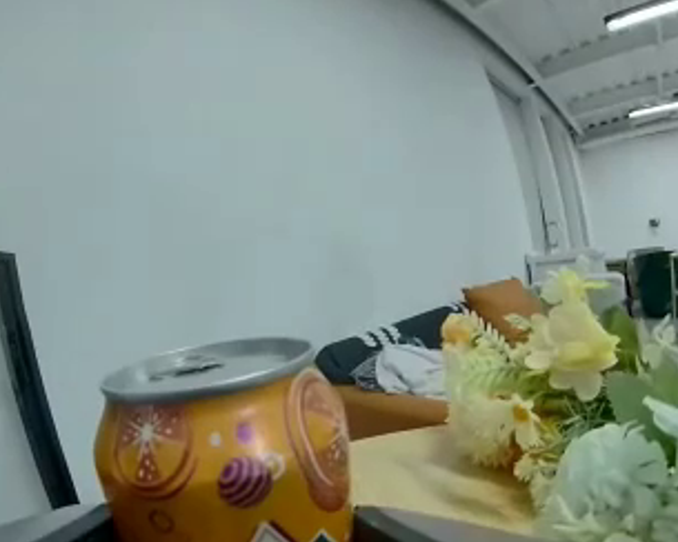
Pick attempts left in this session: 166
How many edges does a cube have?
A cube has 12 edges.
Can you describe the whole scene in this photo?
An orange drink can with fruit designs stands close to the camera, between the dark gripper jaws. To the right is a bunch of pale flowers near a light wooden surface, with a brown couch holding a dark striped item, a whitish cloth and a cushion behind it. The room has plain pale walls and bright strip lights on the ceiling.
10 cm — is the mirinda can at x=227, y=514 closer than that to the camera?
yes
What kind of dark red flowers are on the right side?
They're pale yellow and whitish, not dark red
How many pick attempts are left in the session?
166 attempts
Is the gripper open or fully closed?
Open, around the can
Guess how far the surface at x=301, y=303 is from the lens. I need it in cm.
103.3 cm
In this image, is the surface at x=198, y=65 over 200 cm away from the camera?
no
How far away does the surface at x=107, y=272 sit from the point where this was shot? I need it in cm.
65.3 cm
